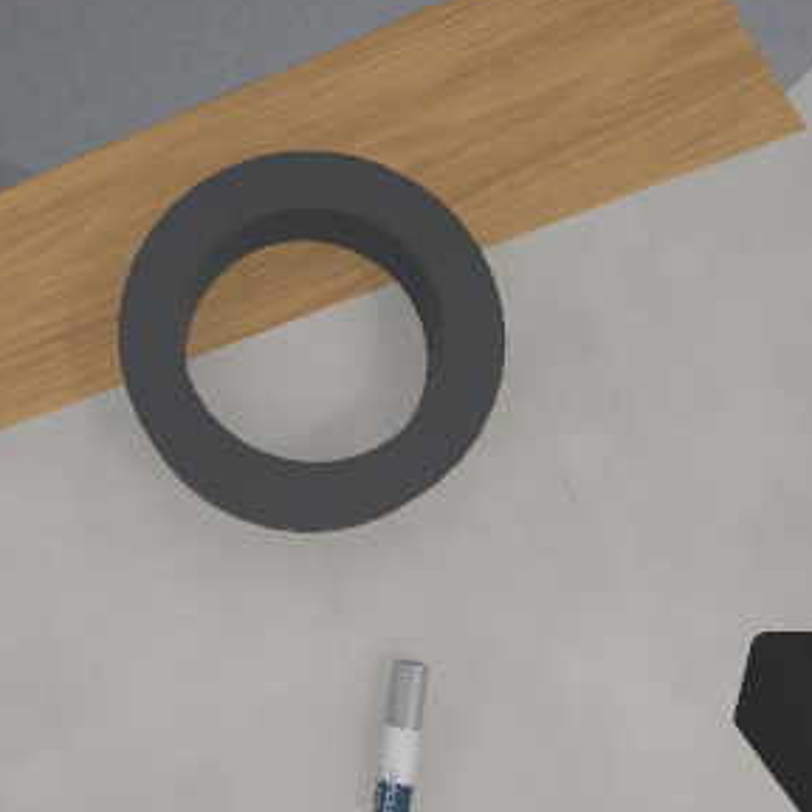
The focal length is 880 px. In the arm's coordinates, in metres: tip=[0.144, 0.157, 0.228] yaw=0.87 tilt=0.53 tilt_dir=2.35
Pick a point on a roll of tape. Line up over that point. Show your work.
Roll of tape: pixel (362, 226)
Where the gripper would land: (260, 635)
Offset right in the image ~ 0.028 m
Offset up in the image ~ 0.122 m
Image right, in the arm's axes = (cos(yaw), sin(yaw)) = (cos(0.87), sin(0.87)) = (0.645, 0.764)
Image up, in the arm's axes = (-sin(yaw), cos(yaw)) = (-0.764, 0.645)
Move = offset right * image right + offset up * image up = 0.028 * (0.645, 0.764) + 0.122 * (-0.764, 0.645) = (-0.075, 0.100) m
Target = tip + move = (0.144, 0.157) + (-0.075, 0.100) = (0.069, 0.257) m
Length of the move = sqrt((-0.075)**2 + 0.100**2) = 0.125 m
Lined up before moving (within 0.02 m)? 0.125 >= 0.02, so no
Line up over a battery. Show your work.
Battery: pixel (401, 740)
Where the gripper would land: (260, 635)
Offset right in the image ~ 0.040 m
Offset up in the image ~ -0.029 m
Image right, in the arm's axes = (cos(yaw), sin(yaw)) = (cos(0.87), sin(0.87)) = (0.645, 0.764)
Image up, in the arm's axes = (-sin(yaw), cos(yaw)) = (-0.764, 0.645)
Move = offset right * image right + offset up * image up = 0.040 * (0.645, 0.764) + (-0.029) * (-0.764, 0.645) = (0.048, 0.012) m
Target = tip + move = (0.144, 0.157) + (0.048, 0.012) = (0.192, 0.169) m
Length of the move = sqrt(0.048**2 + 0.012**2) = 0.049 m
Lined up before moving (within 0.02 m)? 0.049 >= 0.02, so no
